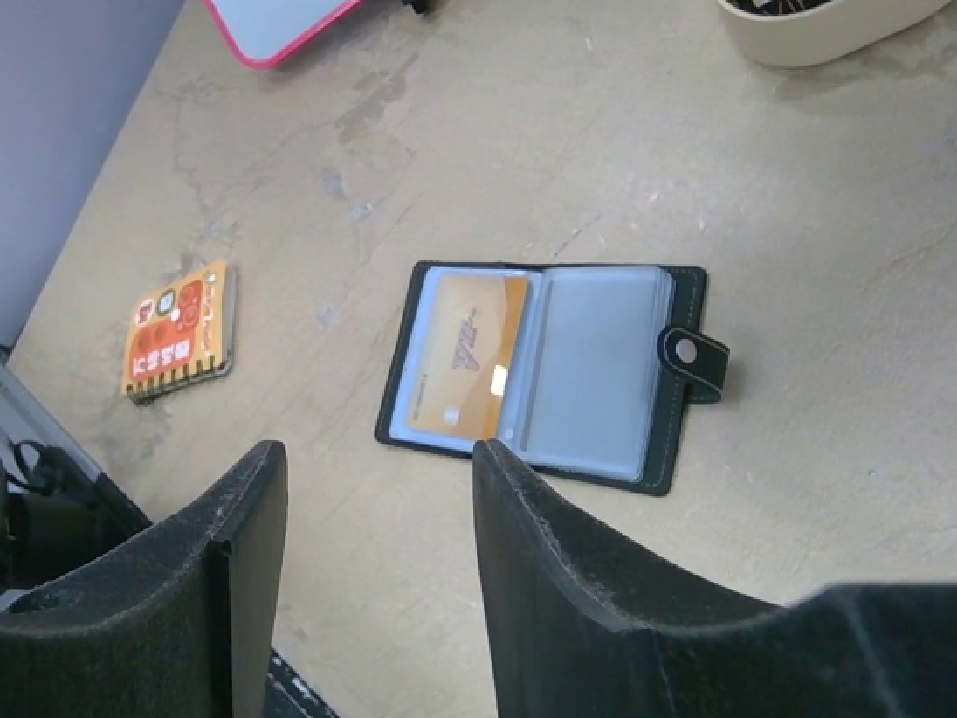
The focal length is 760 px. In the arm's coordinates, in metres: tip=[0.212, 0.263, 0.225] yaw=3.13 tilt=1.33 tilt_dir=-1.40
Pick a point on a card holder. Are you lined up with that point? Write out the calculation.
Card holder: pixel (683, 378)
Spot straight below the gripper: (684, 569)
Offset right in the image ≈ 0.014 m
Offset up in the image ≈ 0.078 m
Image right, in the arm's axes = (cos(yaw), sin(yaw)) = (cos(3.13), sin(3.13)) = (-1.000, 0.012)
Image up, in the arm's axes = (-sin(yaw), cos(yaw)) = (-0.012, -1.000)
Move = offset right × image right + offset up × image up = 0.014 × (-1.000, 0.012) + 0.078 × (-0.012, -1.000) = (-0.015, -0.078) m
New position = tip + move = (0.212, 0.263) + (-0.015, -0.078) = (0.197, 0.185) m
Distance to move = √((-0.015)² + (-0.078)²) = 0.079 m
Lined up (within 0.02 m)? 0.079 ≥ 0.02, so no
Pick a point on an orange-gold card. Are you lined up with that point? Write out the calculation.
Orange-gold card: pixel (461, 374)
Spot straight below the gripper: (684, 569)
Offset right in the image ≈ -0.092 m
Offset up in the image ≈ 0.103 m
Image right, in the arm's axes = (cos(yaw), sin(yaw)) = (cos(3.13), sin(3.13)) = (-1.000, 0.012)
Image up, in the arm's axes = (-sin(yaw), cos(yaw)) = (-0.012, -1.000)
Move = offset right × image right + offset up × image up = -0.092 × (-1.000, 0.012) + 0.103 × (-0.012, -1.000) = (0.091, -0.104) m
New position = tip + move = (0.212, 0.263) + (0.091, -0.104) = (0.303, 0.159) m
Distance to move = √(0.091² + (-0.104)²) = 0.138 m
Lined up (within 0.02 m)? 0.138 ≥ 0.02, so no
